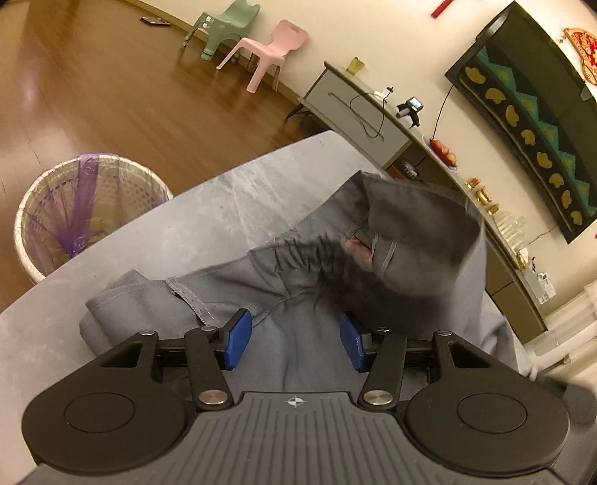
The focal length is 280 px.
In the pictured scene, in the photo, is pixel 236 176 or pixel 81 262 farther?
pixel 236 176

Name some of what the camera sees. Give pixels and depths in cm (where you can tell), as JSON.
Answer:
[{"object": "green chair", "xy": [223, 26], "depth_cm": 149.4}, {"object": "grey table", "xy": [186, 220], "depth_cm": 19.8}, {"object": "woven wastebasket", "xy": [86, 208]}, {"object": "long sideboard", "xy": [428, 149], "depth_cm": 137.1}, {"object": "grey garment", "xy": [298, 283]}, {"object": "pink chair", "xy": [269, 52], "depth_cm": 151.4}]

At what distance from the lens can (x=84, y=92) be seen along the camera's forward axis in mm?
869

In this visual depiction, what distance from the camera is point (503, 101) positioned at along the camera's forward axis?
1.135 metres

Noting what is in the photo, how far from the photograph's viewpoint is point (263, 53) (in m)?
1.473

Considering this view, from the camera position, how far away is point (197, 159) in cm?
103.0

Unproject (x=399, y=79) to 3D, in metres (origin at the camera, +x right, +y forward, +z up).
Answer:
(0.665, 1.470, 1.101)

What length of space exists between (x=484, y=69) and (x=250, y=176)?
5.669ft

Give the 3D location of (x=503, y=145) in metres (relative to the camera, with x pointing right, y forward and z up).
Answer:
(1.324, 1.333, 0.673)

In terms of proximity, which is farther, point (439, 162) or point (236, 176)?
point (439, 162)

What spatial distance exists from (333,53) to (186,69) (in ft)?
3.217

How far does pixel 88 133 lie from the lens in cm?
79.1

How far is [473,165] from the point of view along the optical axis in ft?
4.939

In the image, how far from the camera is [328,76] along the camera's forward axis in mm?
1358

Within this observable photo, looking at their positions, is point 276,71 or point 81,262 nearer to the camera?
point 81,262

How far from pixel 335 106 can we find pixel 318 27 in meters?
0.745

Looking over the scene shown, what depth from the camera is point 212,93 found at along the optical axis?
1380 mm

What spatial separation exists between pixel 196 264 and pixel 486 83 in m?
1.815
